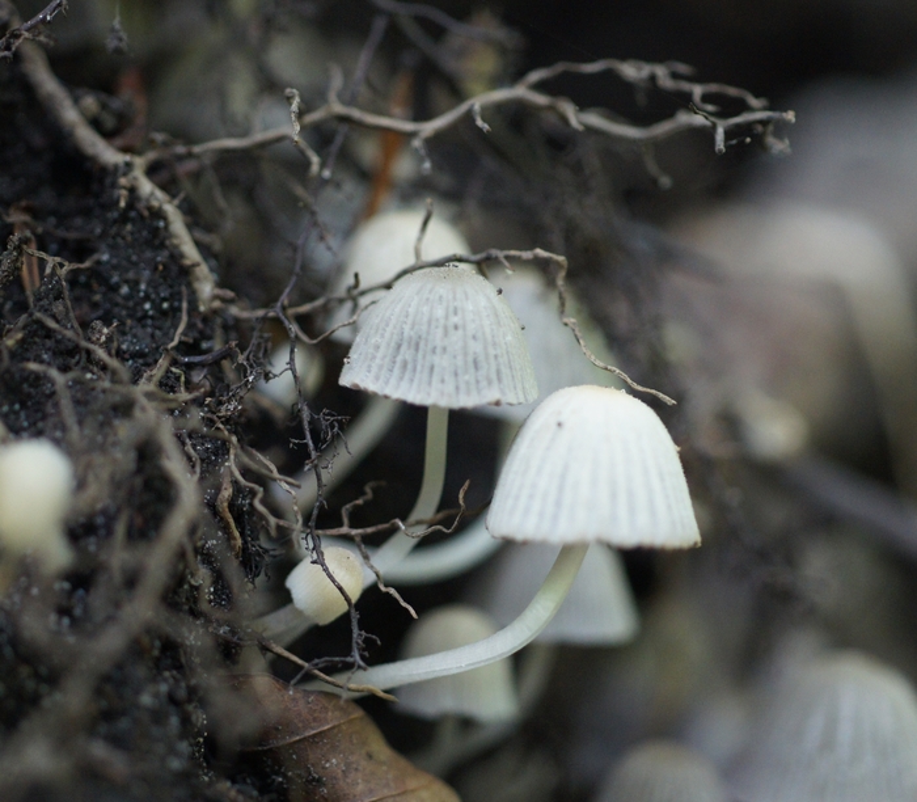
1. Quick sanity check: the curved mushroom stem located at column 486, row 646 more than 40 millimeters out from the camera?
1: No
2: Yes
2
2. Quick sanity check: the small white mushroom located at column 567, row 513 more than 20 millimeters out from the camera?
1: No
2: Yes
2
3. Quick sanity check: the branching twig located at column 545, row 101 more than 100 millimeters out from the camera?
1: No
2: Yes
1
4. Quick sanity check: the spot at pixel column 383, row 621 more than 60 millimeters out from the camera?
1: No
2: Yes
2
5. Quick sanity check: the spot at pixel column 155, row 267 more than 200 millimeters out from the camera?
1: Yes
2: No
2
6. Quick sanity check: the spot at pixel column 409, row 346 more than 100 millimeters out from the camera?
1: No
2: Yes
1
